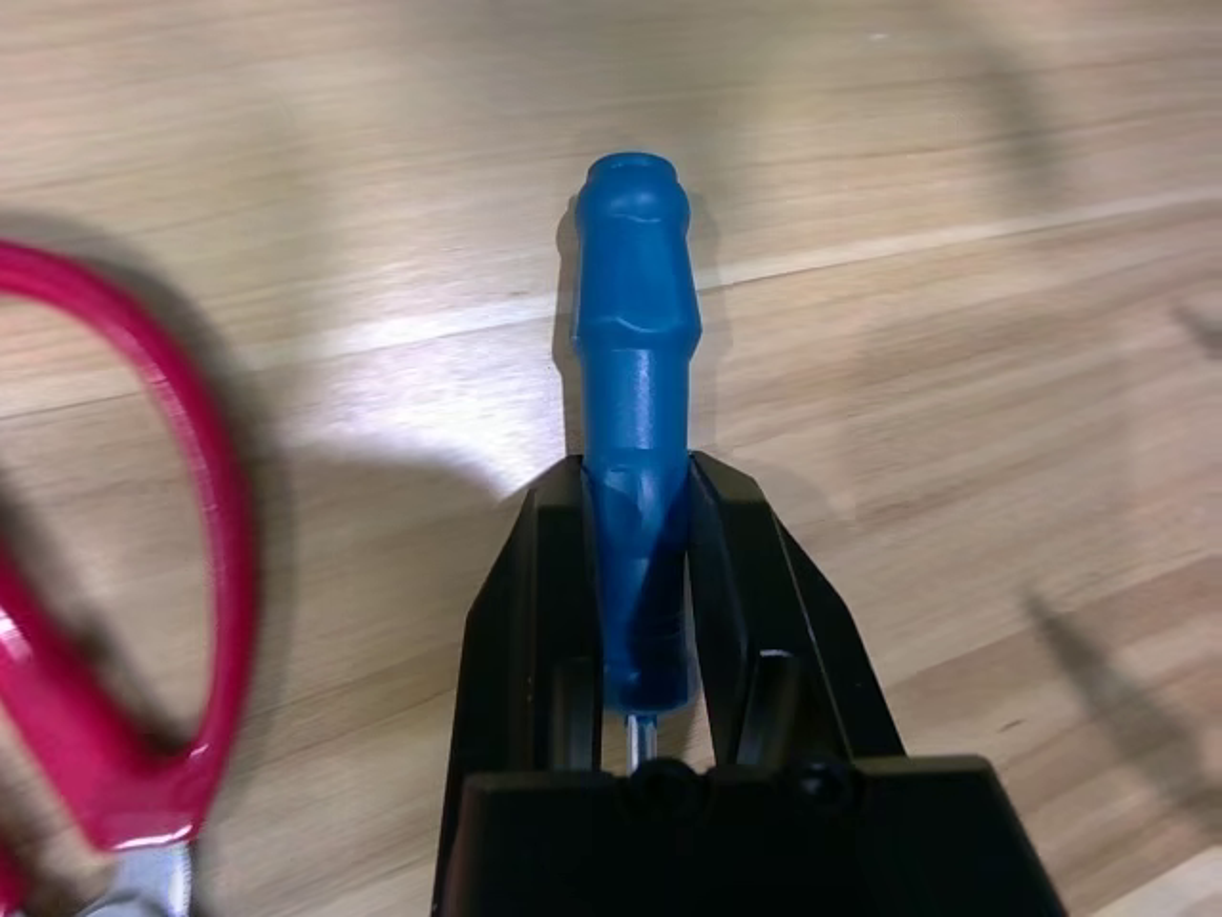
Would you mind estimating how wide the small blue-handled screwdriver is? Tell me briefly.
roughly 1.6 centimeters
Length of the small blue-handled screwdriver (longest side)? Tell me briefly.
I'd say 9.2 centimeters.
